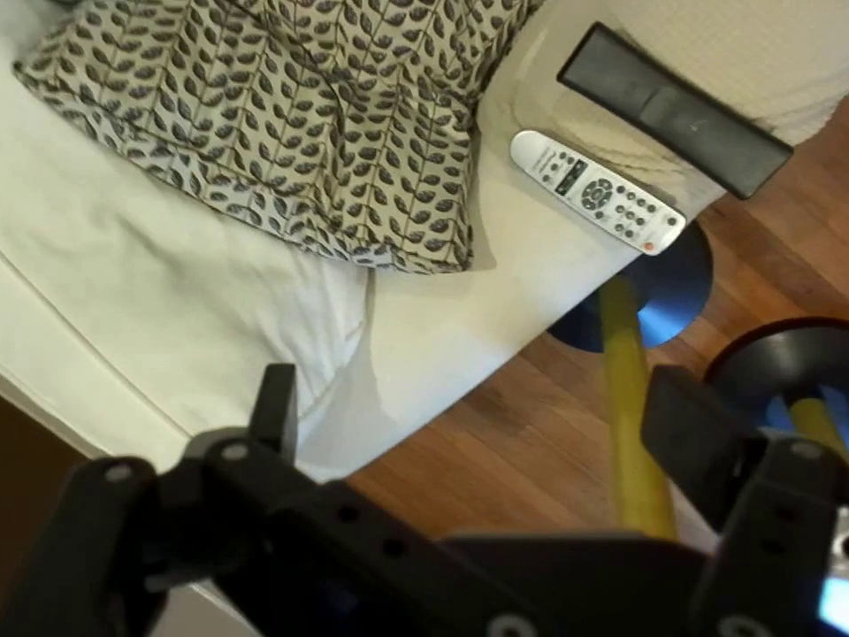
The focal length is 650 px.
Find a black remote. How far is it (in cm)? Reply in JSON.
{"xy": [672, 113], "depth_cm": 52.5}
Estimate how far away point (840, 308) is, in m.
1.21
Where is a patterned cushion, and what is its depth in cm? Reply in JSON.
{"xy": [305, 115], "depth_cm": 64.1}
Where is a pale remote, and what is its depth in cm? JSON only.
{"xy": [597, 193], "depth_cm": 57.0}
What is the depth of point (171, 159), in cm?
62.7
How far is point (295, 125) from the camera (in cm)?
64.0
